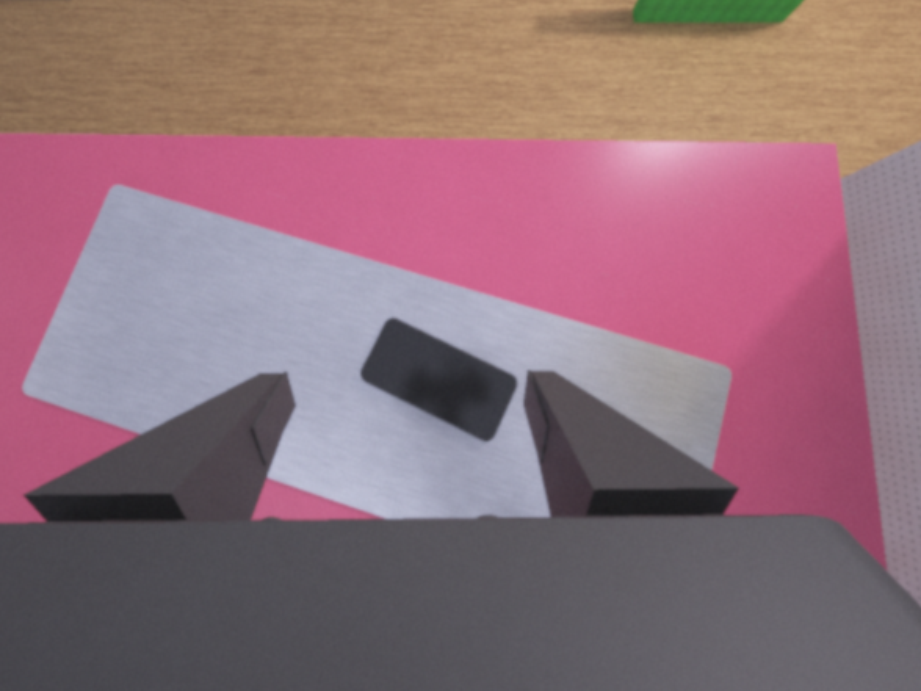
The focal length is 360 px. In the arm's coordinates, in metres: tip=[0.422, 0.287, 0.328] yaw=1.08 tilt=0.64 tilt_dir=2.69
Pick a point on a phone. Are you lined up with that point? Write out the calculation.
Phone: pixel (439, 379)
Spot straight below the gripper: (439, 370)
Offset right in the image ≈ 0.000 m
Offset up in the image ≈ -0.009 m
Image right, in the arm's axes = (cos(yaw), sin(yaw)) = (cos(1.08), sin(1.08)) = (0.471, 0.882)
Image up, in the arm's axes = (-sin(yaw), cos(yaw)) = (-0.882, 0.471)
Move = offset right × image right + offset up × image up = 0.000 × (0.471, 0.882) + (-0.009) × (-0.882, 0.471) = (0.008, -0.004) m
Target = tip + move = (0.422, 0.287) + (0.008, -0.004) = (0.430, 0.283) m
Distance to move = √(0.008² + (-0.004)²) = 0.009 m
Lined up (within 0.02 m)? 0.009 < 0.02, so yes
